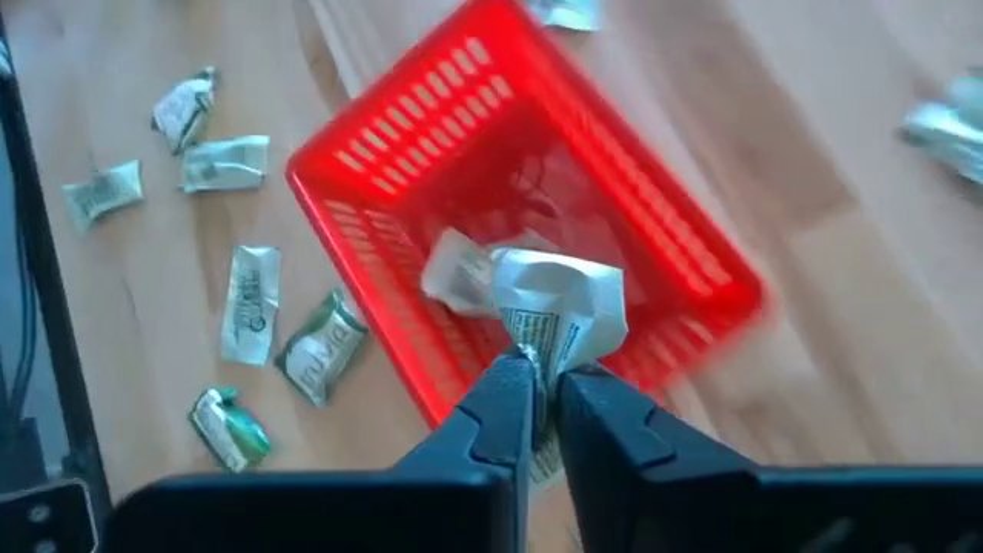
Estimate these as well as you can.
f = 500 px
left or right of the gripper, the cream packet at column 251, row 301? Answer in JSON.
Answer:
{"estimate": "left"}
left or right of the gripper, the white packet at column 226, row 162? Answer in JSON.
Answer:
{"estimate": "left"}
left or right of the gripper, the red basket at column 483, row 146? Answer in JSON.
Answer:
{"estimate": "left"}
